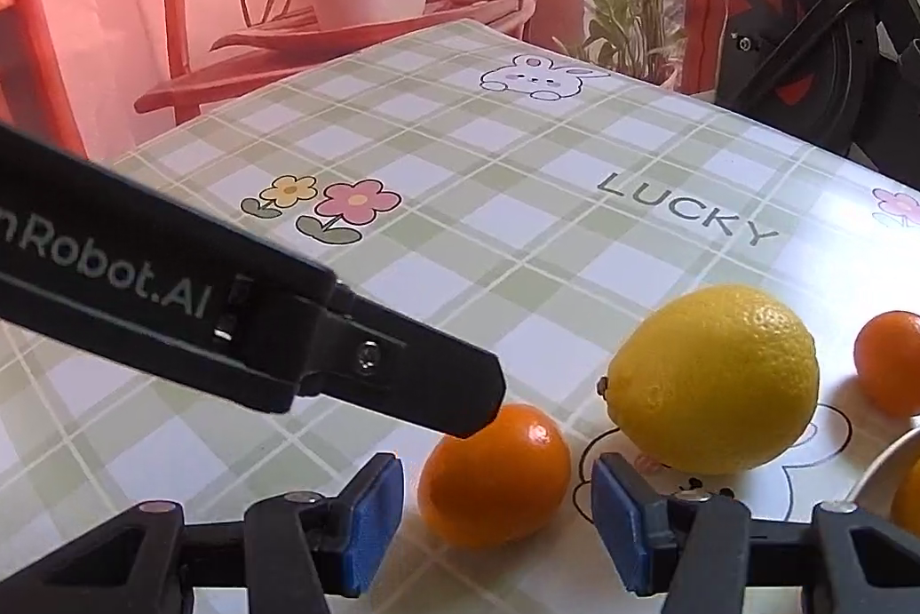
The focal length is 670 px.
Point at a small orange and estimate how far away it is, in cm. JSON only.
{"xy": [495, 475], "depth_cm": 15.9}
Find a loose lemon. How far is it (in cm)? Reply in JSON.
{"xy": [716, 380], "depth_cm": 16.2}
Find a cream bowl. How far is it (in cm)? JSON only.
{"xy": [916, 438], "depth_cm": 16.3}
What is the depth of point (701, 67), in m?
1.044
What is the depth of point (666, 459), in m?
0.174
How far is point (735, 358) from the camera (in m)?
0.161
